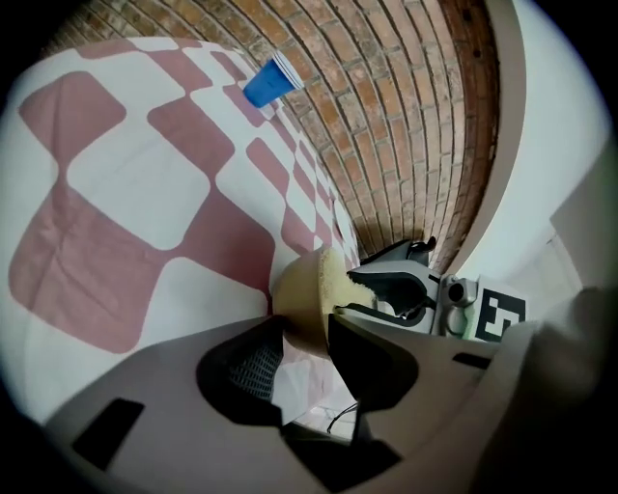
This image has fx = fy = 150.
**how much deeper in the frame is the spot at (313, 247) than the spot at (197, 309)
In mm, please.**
178 mm

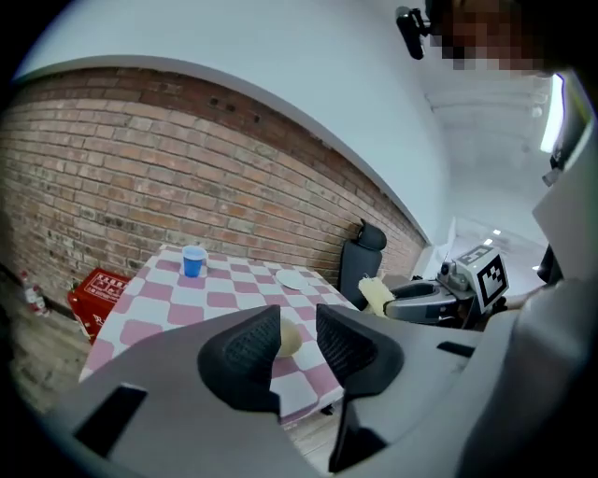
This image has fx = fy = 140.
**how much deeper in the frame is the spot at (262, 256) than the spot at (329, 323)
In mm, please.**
648 mm

